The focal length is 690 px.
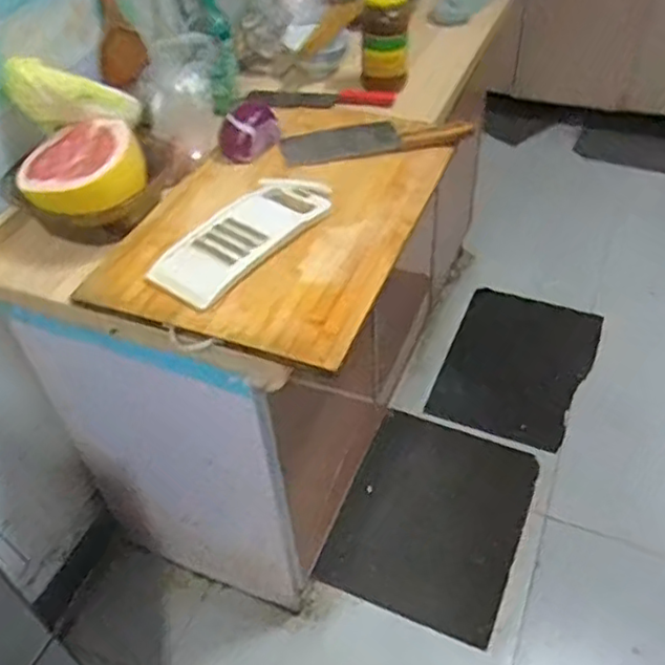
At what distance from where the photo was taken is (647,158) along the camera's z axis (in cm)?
233.2

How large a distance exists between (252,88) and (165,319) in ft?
2.175

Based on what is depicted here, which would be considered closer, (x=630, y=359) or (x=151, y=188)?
(x=151, y=188)

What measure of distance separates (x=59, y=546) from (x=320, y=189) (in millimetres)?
831

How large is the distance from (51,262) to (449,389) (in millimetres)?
1137

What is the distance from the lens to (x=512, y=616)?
1.289 m

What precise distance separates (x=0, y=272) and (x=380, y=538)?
89.4cm

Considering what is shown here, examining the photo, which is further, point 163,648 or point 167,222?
point 163,648

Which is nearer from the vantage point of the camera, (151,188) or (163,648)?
(151,188)

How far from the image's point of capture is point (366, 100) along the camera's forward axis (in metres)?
1.206

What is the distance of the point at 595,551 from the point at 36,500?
1077mm

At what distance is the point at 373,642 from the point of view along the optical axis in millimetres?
1283

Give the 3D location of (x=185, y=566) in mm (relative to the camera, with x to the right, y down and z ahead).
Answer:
(-296, 470, 1377)

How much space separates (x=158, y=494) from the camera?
3.914ft

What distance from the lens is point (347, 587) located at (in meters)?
1.337

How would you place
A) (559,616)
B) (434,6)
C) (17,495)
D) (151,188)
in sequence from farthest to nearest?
(434,6), (559,616), (17,495), (151,188)

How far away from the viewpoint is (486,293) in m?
1.929

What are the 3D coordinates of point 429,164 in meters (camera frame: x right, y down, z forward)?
(0.146, -0.254, 1.036)

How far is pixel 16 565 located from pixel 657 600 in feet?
3.862

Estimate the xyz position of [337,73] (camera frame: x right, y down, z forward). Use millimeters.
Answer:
(9, -490, 1300)

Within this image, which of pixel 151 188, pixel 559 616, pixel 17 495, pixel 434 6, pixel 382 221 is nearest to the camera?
pixel 382 221

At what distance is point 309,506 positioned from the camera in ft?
4.672

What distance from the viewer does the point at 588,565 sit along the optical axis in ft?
4.472
